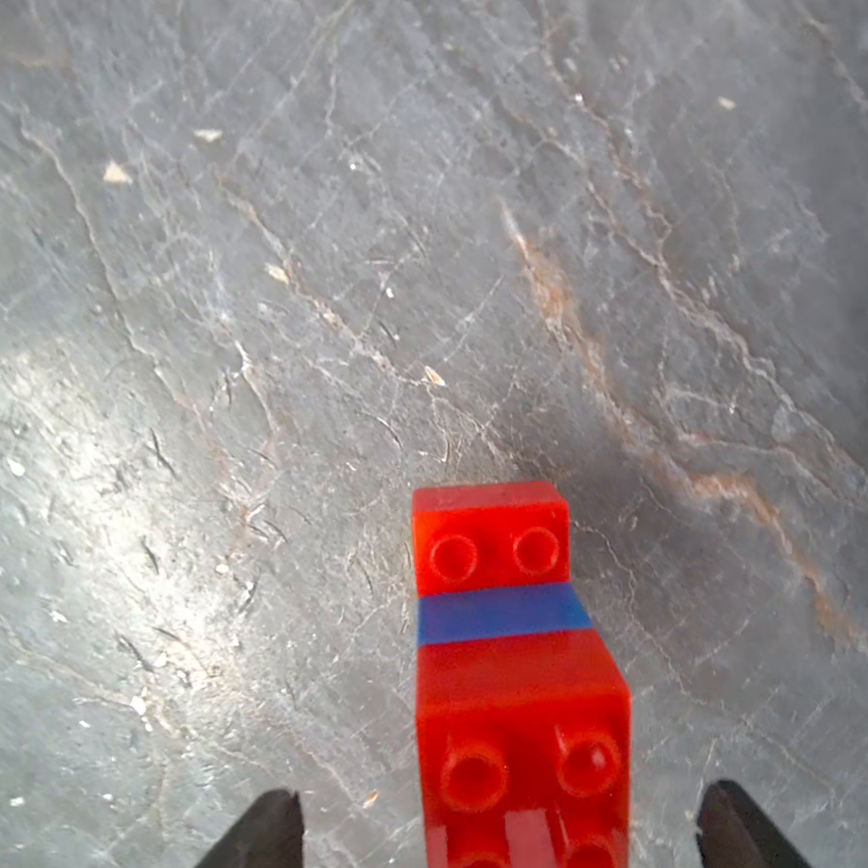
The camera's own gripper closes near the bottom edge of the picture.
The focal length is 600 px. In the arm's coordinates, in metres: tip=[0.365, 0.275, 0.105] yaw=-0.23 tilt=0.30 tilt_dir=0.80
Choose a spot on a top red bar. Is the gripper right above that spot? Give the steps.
Top red bar: pixel (527, 817)
Spot straight below the gripper: (503, 841)
Offset right in the image ≈ 0.002 m
Offset up in the image ≈ 0.009 m
Image right, in the arm's axes = (cos(yaw), sin(yaw)) = (cos(-0.23), sin(-0.23)) = (0.974, -0.228)
Image up, in the arm's axes = (-sin(yaw), cos(yaw)) = (0.228, 0.974)
Move = offset right * image right + offset up * image up = 0.002 * (0.974, -0.228) + 0.009 * (0.228, 0.974) = (0.004, 0.008) m
Goal = tip + move = (0.365, 0.275) + (0.004, 0.008) = (0.369, 0.283) m
Length of the move = sqrt(0.004^2 + 0.008^2) = 0.009 m
Lined up (within 0.02 m)? 0.009 < 0.02, so yes
